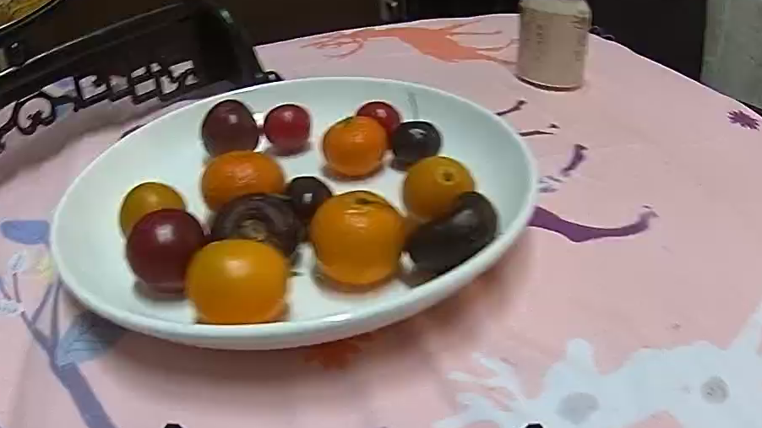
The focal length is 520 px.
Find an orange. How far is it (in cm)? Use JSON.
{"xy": [357, 231], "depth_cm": 20.5}
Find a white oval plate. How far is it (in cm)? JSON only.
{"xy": [165, 152], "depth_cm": 32.1}
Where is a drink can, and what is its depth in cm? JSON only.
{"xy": [554, 14], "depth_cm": 36.7}
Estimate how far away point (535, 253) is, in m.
0.247
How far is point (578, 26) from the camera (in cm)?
37.2
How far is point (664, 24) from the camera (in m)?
1.275
